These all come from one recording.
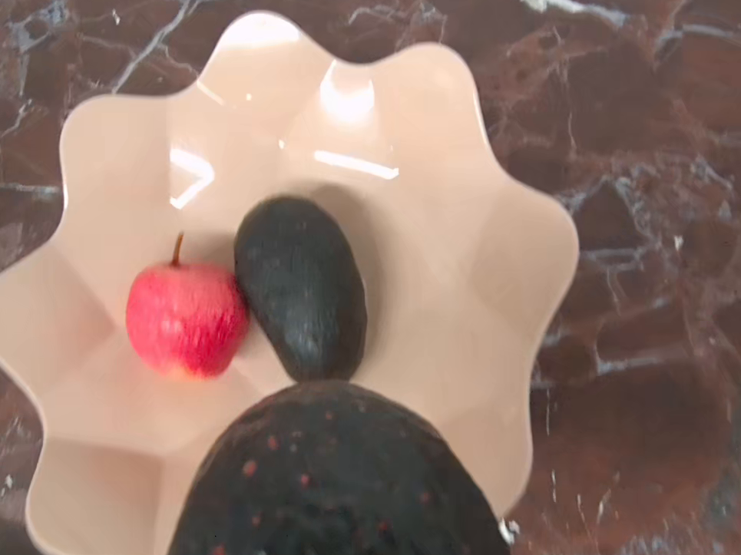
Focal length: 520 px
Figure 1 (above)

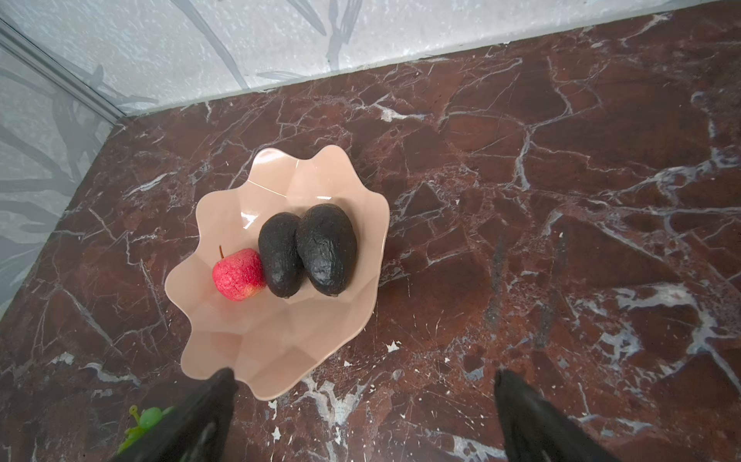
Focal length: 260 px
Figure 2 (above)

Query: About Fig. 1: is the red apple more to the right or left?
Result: left
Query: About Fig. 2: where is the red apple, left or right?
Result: left
